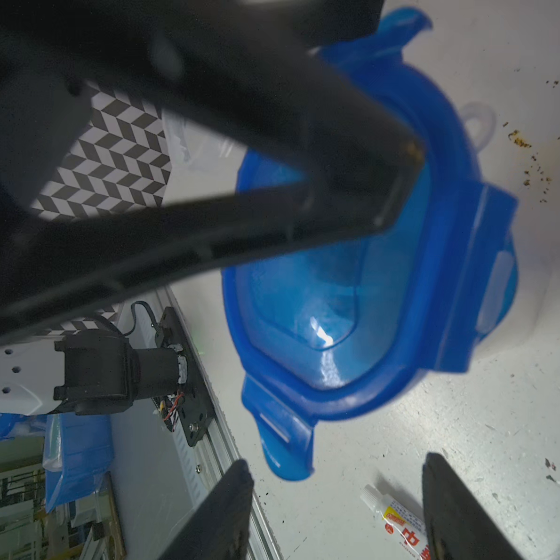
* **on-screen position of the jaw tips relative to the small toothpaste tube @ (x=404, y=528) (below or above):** Above.
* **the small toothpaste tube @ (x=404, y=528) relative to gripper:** Right by 5 cm, down by 13 cm, forward by 6 cm.
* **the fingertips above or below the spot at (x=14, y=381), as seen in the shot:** Below.
